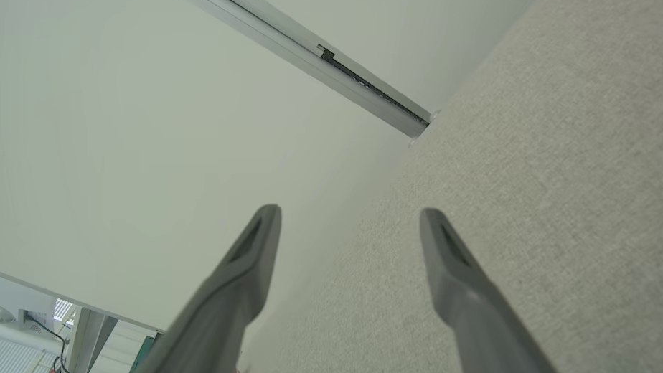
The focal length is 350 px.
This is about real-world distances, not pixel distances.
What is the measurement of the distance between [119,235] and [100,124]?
12.41 inches

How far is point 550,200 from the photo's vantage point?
0.193 m

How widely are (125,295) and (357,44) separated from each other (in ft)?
3.194

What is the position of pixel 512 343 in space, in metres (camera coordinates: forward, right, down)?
(0.062, 0.034, 0.029)

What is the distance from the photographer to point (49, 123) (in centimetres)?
76.9

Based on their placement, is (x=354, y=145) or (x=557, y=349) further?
(x=354, y=145)

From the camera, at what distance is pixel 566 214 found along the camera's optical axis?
7.11 inches

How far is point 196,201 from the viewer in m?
0.857

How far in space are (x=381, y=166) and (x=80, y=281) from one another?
0.924 m

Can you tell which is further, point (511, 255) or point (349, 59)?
point (349, 59)

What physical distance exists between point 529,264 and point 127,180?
0.871m

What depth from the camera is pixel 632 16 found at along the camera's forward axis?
0.205 meters

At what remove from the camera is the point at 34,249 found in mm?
968

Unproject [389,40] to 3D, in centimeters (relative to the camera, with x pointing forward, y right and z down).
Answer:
(62.7, 10.4, -26.1)

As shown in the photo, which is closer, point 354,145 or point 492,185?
point 492,185

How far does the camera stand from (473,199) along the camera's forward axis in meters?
0.253

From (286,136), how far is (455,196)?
51.9cm

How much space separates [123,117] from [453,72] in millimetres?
667

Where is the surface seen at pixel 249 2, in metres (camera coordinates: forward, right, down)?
(0.610, -0.139, -0.312)

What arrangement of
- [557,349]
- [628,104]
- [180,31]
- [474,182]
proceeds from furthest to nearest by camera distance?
1. [180,31]
2. [474,182]
3. [628,104]
4. [557,349]

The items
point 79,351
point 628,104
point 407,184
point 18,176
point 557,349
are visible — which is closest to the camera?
point 557,349

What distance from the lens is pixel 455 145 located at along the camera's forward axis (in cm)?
32.0

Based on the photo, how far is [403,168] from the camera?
16.02 inches
